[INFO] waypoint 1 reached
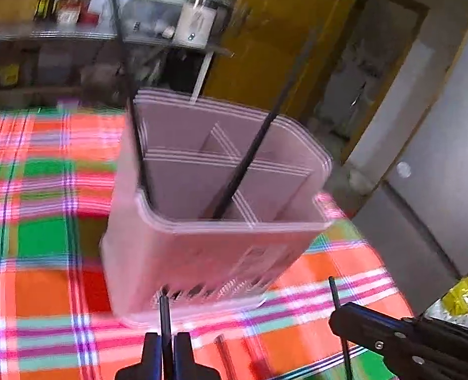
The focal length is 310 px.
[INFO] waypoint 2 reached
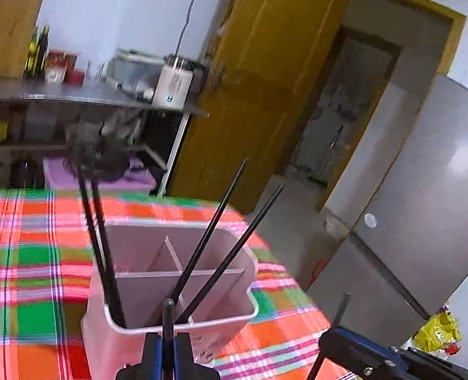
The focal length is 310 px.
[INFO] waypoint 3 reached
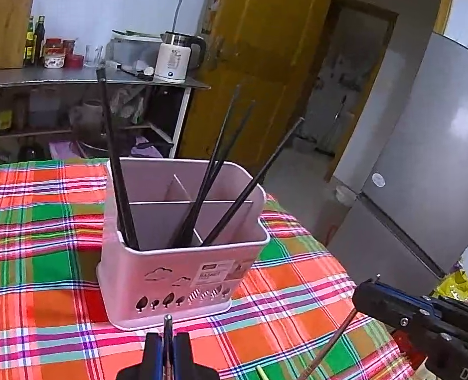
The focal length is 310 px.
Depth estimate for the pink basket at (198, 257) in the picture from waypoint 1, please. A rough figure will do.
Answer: Looking through the camera, the pink basket at (198, 257) in the picture from waypoint 1 is about 18cm away.
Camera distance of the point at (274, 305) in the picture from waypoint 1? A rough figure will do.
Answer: The point at (274, 305) in the picture from waypoint 1 appears at a camera distance of 28cm.
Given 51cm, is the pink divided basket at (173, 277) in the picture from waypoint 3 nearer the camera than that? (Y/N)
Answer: Y
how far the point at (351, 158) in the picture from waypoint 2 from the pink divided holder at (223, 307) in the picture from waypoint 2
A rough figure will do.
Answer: The pink divided holder at (223, 307) in the picture from waypoint 2 lies at a distance from the point at (351, 158) in the picture from waypoint 2 of about 297cm.
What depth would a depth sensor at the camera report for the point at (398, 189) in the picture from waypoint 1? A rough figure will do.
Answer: The estimated depth of the point at (398, 189) in the picture from waypoint 1 from the camera is 107cm.
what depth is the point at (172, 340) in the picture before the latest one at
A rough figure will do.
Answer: From where the picture was taken, the point at (172, 340) in the picture before the latest one is about 11cm away.
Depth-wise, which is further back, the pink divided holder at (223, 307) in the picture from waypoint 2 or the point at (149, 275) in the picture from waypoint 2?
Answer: Looking at the pink divided holder at (223, 307) in the picture from waypoint 2 and the point at (149, 275) in the picture from waypoint 2, the one further back is the pink divided holder at (223, 307) in the picture from waypoint 2.
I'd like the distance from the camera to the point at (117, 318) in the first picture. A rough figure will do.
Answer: The depth of the point at (117, 318) in the first picture is 20cm.
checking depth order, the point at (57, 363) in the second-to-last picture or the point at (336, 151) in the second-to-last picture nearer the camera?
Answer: Checking the point at (57, 363) in the second-to-last picture against the point at (336, 151) in the second-to-last picture, the one with less depth is the point at (57, 363) in the second-to-last picture.
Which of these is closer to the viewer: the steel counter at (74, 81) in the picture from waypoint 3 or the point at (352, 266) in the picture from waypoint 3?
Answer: In the comparison between the steel counter at (74, 81) in the picture from waypoint 3 and the point at (352, 266) in the picture from waypoint 3, the closer to the camera is the steel counter at (74, 81) in the picture from waypoint 3.
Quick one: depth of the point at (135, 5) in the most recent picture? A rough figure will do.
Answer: The distance between the camera and the point at (135, 5) in the most recent picture comes out to 143cm.
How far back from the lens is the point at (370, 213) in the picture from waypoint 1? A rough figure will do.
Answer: From where the picture was taken, the point at (370, 213) in the picture from waypoint 1 is about 116cm away.
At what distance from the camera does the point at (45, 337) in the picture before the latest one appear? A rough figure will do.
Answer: Seen from the camera, the point at (45, 337) in the picture before the latest one lies at a depth of 25cm.
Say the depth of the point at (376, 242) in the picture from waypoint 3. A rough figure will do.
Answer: The distance between the lens and the point at (376, 242) in the picture from waypoint 3 is 114cm.
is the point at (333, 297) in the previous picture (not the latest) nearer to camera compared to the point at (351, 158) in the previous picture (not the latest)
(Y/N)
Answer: Y
